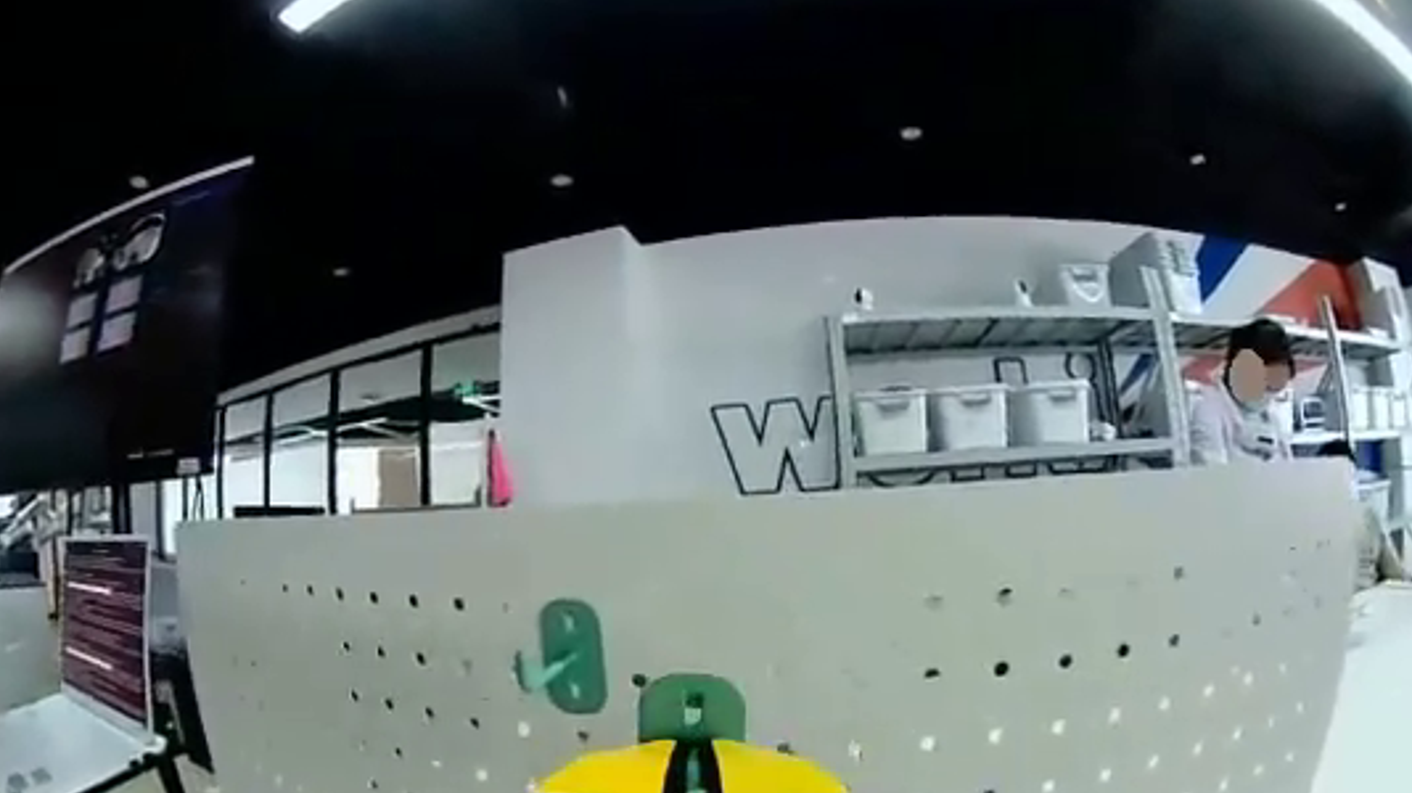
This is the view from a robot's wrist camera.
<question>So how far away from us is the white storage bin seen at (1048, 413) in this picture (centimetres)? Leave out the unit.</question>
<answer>181</answer>
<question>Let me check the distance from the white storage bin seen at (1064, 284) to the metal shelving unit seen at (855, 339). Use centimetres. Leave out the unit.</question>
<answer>105</answer>
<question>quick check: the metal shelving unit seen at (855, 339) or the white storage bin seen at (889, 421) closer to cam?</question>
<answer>white storage bin</answer>
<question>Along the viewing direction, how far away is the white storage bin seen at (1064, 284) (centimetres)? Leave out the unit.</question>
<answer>196</answer>
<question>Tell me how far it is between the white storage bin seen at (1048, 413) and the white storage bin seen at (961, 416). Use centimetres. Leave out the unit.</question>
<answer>37</answer>
